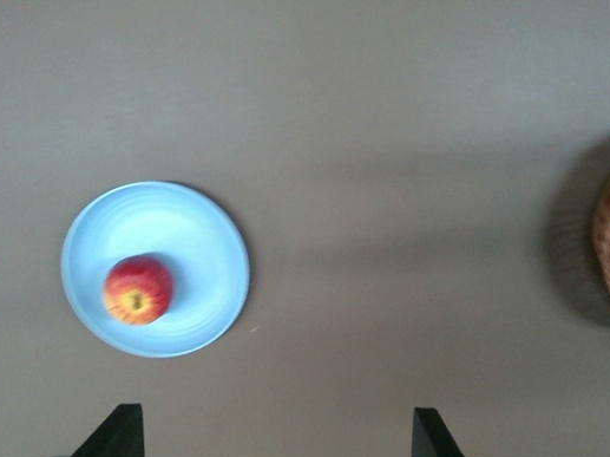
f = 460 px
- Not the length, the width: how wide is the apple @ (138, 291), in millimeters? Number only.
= 67
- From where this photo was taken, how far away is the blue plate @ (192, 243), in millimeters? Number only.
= 509
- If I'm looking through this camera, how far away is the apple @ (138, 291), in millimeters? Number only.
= 459
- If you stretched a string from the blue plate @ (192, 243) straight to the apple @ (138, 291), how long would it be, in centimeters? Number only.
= 8.2
